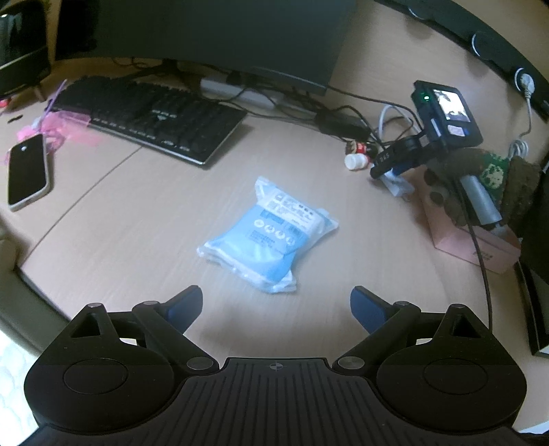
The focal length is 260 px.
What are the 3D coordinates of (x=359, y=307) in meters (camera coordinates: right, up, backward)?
(0.041, -0.040, -0.121)

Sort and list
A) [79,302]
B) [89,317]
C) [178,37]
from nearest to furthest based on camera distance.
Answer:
[89,317]
[79,302]
[178,37]

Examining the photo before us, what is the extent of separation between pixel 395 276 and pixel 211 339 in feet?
0.694

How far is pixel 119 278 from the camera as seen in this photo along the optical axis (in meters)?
0.199

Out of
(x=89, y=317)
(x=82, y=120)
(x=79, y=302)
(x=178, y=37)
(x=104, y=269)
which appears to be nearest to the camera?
(x=89, y=317)

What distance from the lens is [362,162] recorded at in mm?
392

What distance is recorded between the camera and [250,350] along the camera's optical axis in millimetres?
190

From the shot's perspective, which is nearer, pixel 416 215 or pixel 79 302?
pixel 79 302

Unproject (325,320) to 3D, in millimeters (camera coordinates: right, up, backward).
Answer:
(44, -85, -223)

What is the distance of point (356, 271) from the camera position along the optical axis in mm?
268

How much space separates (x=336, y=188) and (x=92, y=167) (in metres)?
0.339

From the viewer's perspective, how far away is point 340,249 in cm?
28.4

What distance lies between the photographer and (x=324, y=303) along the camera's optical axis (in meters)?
0.234

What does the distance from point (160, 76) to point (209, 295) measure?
1.633 ft

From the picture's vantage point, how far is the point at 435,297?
0.883ft

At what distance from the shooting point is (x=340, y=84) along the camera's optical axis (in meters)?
0.466

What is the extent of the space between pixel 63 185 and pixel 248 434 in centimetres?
34.7

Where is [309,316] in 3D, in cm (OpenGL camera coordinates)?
(2.9, -8.0, -22.2)

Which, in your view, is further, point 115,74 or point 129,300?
point 115,74

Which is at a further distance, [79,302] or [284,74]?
[284,74]

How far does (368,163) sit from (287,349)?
1.091ft

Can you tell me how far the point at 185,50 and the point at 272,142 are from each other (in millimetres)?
240

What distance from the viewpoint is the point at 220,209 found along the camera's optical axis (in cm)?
27.9
